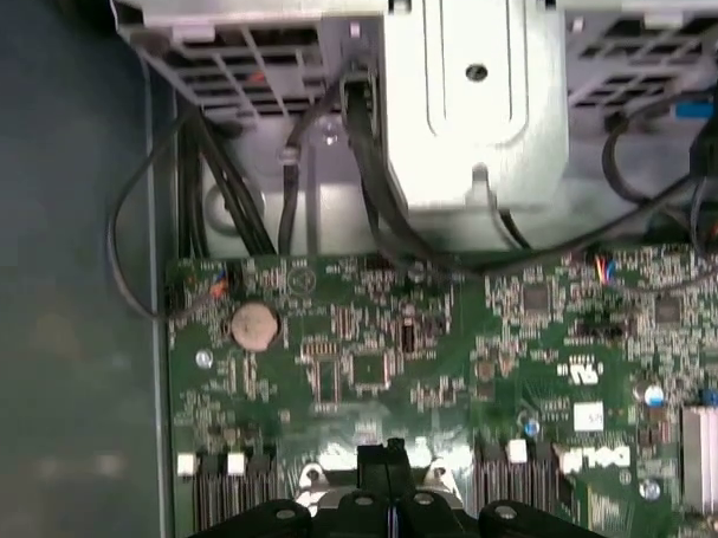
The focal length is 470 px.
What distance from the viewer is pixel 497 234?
219 mm

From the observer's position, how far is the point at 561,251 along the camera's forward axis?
19.7 cm

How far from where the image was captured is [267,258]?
20.6 centimetres

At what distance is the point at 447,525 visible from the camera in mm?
95

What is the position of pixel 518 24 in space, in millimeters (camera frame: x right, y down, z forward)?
(42, -65, 123)

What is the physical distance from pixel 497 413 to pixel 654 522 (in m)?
0.086

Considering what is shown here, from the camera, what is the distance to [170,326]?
206 mm

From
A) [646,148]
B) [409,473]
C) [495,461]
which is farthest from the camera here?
[646,148]

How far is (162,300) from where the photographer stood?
201mm

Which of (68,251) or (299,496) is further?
(299,496)

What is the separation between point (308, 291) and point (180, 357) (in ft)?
0.209

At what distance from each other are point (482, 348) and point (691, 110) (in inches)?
5.25

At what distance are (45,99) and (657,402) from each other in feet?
0.824

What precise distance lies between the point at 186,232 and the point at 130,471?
104 mm

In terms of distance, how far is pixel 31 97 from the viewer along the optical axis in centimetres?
12.8

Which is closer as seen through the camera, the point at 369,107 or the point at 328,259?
the point at 369,107

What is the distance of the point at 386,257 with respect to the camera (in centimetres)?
20.4

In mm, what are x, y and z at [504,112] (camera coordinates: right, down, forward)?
(38, -41, 123)

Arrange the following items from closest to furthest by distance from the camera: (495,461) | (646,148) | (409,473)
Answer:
1. (409,473)
2. (495,461)
3. (646,148)

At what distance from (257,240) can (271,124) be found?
2.14 inches

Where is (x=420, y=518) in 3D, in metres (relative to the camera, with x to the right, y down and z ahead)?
(0.013, 0.053, 0.099)

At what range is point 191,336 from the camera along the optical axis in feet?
0.676

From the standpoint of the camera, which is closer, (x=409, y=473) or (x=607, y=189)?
(x=409, y=473)
